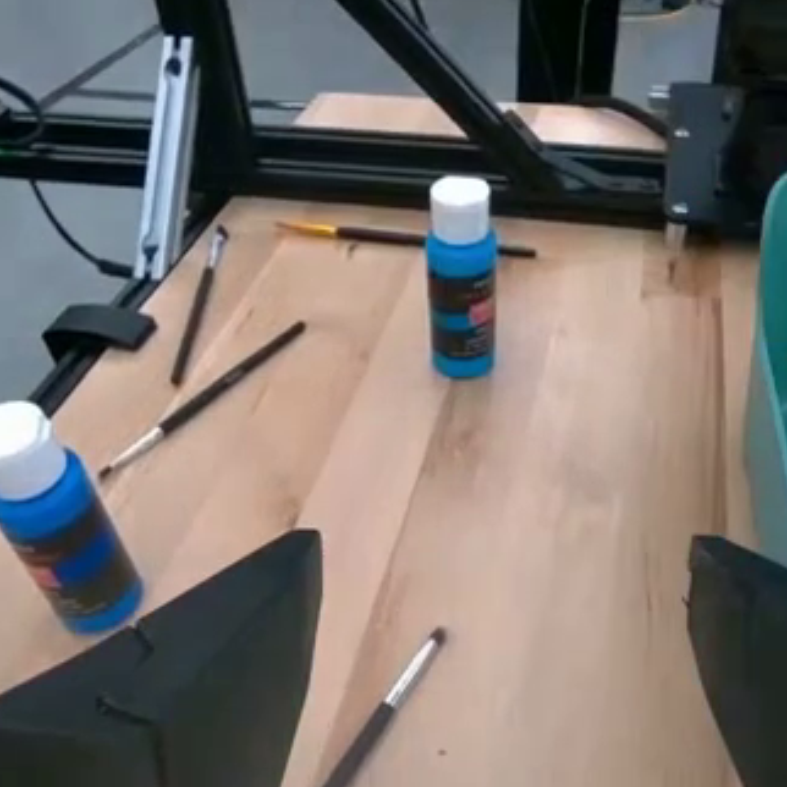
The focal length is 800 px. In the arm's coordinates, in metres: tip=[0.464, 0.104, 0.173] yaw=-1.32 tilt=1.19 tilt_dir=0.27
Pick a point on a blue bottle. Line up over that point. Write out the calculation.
Blue bottle: at (37, 490)
Where the gripper would land: below the image
Offset right in the image ≈ -0.149 m
Offset up in the image ≈ 0.111 m
Image right, in the arm's axes = (cos(yaw), sin(yaw)) = (cos(-1.32), sin(-1.32)) = (0.248, -0.969)
Image up, in the arm's axes = (-sin(yaw), cos(yaw)) = (0.969, 0.248)
Move = offset right × image right + offset up × image up = -0.149 × (0.248, -0.969) + 0.111 × (0.969, 0.248) = (0.071, 0.172) m
Goal = tip + move = (0.464, 0.104) + (0.071, 0.172) = (0.535, 0.276) m
Length of the move = √(0.071² + 0.172²) = 0.186 m
Lined up before moving (within 0.02 m)? 0.186 ≥ 0.02, so no
